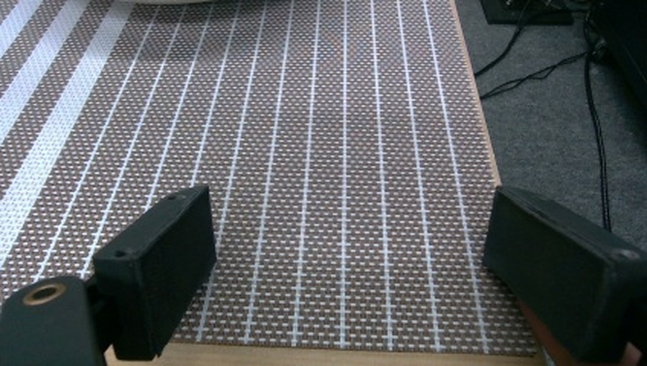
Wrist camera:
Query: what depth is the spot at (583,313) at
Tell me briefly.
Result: Maybe 6.1 centimeters.
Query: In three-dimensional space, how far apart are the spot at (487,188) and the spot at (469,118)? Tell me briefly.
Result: Looks like 3.0 centimeters.
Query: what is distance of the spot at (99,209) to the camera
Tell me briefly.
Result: Around 10.8 centimeters.
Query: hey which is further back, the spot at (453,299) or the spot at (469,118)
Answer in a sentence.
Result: I think the spot at (469,118).
